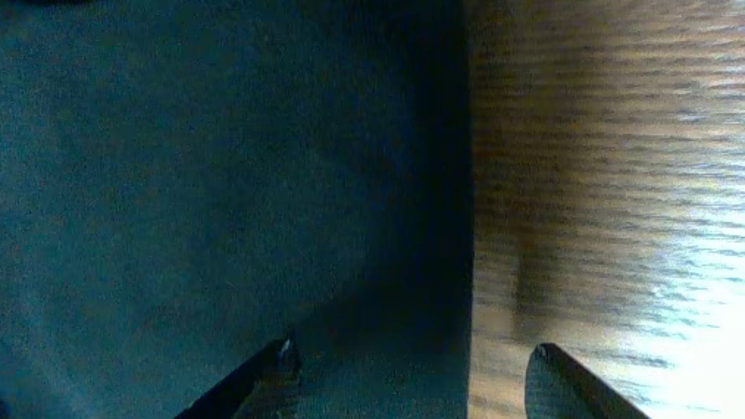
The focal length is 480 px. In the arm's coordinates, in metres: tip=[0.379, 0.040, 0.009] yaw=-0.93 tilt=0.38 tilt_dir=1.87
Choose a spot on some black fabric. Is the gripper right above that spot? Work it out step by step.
Black fabric: at (196, 178)
Going straight down, the gripper lands at: (434, 327)
Error right in the image ≈ -0.059 m
Error up in the image ≈ 0.031 m
Image right, in the arm's axes = (cos(yaw), sin(yaw)) = (cos(-0.93), sin(-0.93)) = (0.598, -0.802)
Image up, in the arm's axes = (-sin(yaw), cos(yaw)) = (0.802, 0.598)
Move = error right * image right + error up * image up = -0.059 * (0.598, -0.802) + 0.031 * (0.802, 0.598) = (-0.010, 0.066) m
Goal = tip + move = (0.379, 0.040) + (-0.010, 0.066) = (0.369, 0.106) m
Distance to move = sqrt((-0.010)^2 + 0.066^2) = 0.067 m
Lined up (within 0.02 m)? 0.067 >= 0.02, so no
